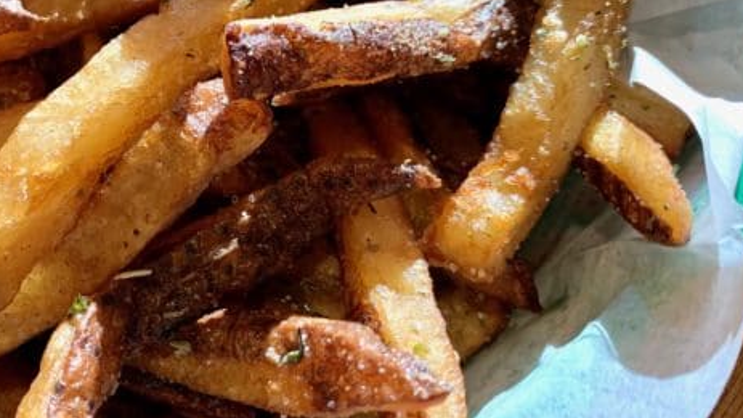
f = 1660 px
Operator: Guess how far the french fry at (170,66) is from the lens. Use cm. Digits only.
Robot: 26
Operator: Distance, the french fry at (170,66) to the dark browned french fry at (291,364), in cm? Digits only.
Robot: 5
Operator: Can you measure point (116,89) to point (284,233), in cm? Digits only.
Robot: 3
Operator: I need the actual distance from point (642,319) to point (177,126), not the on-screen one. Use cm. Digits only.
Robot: 8
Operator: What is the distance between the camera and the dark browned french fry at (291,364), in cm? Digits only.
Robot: 24
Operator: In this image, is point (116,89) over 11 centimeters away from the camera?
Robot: Yep
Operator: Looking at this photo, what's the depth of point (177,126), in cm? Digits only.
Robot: 26
